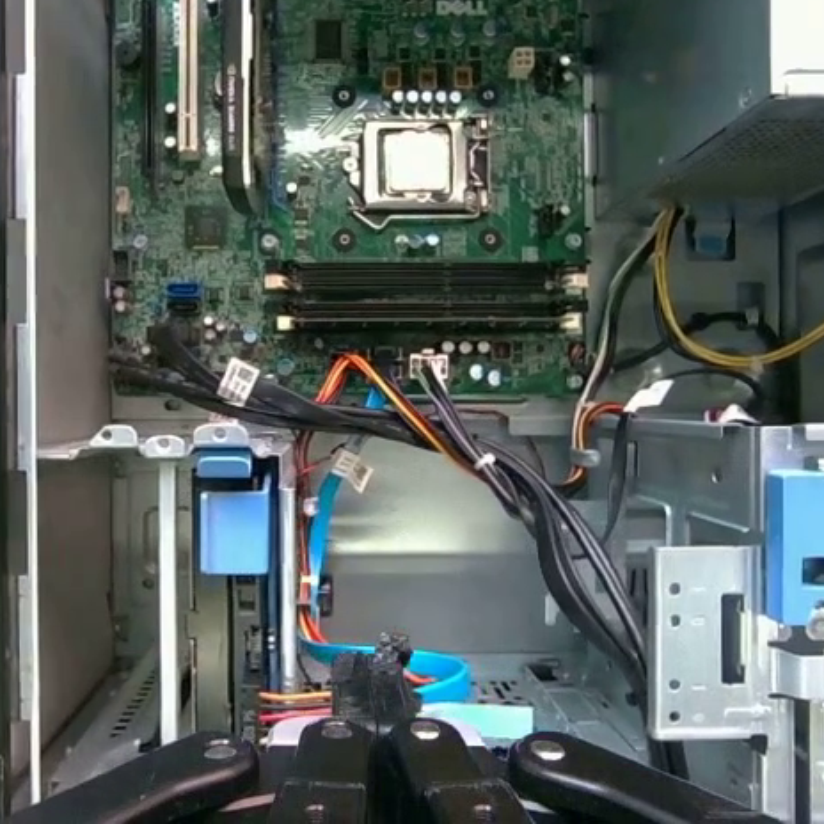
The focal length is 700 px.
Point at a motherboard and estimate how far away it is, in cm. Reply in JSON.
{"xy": [350, 148], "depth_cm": 36.5}
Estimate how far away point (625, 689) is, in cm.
32.9
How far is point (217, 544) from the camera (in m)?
0.22
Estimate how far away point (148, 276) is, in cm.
36.4
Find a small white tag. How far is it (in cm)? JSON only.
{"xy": [240, 379], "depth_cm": 29.3}
